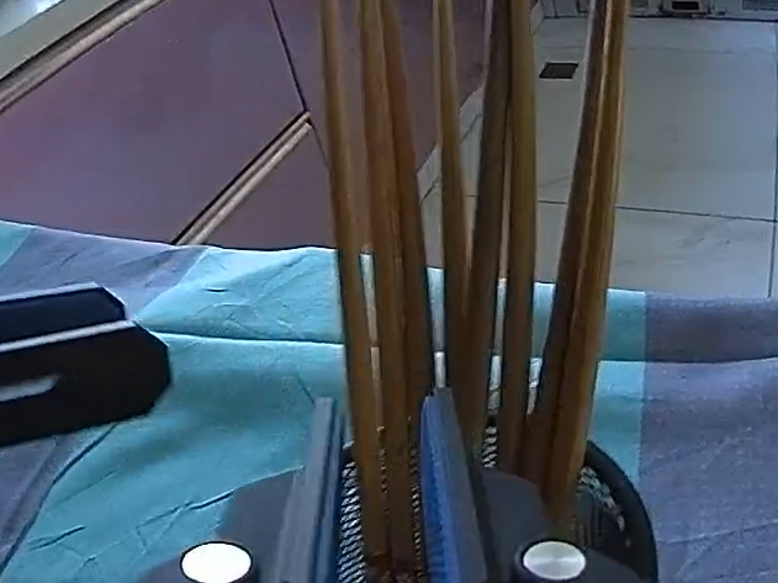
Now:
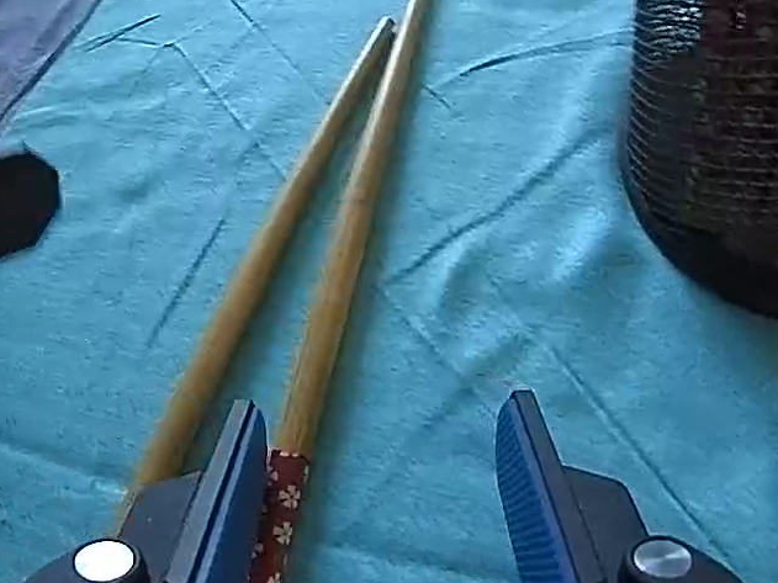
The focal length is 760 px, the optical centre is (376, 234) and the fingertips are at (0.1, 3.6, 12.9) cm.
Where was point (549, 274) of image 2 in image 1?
out of view
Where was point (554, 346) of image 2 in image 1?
out of view
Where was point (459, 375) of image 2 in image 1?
out of view
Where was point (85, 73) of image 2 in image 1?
[35, 570]
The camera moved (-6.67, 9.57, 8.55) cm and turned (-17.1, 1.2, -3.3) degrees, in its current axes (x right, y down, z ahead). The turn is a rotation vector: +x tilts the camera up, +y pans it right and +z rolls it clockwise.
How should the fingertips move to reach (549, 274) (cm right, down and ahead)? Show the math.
Same point in image 1: out of view, so can't triangulate
Depth ≈ 14.4 cm
Right of the camera = (x - centre x) * depth / focal length = (549 - 376) * 14.4 / 760 = 3.3 cm
Down from the camera = (y - centre y) * depth / focal length = (274 - 234) * 14.4 / 760 = 0.8 cm
From the fingertips = (right, down, depth) - fingertips = (3.3, 0.8, 14.4) - (0.1, 3.6, 12.9) = (3.2, -2.8, 1.5) cm
Is that point where the fingertips would close? no
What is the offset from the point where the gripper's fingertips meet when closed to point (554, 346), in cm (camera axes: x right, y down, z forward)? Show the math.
Same point in image 1: out of view, so can't triangulate
Depth ≈ 13.5 cm
Right of the camera = (x - centre x) * depth / focal length = (554 - 376) * 13.5 / 760 = 3.2 cm
Down from the camera = (y - centre y) * depth / focal length = (346 - 234) * 13.5 / 760 = 2.0 cm
From the fingertips = (right, down, depth) - fingertips = (3.2, 2.0, 13.5) - (0.1, 3.6, 12.9) = (3.1, -1.6, 0.6) cm
Is that point where the fingertips would close? maybe
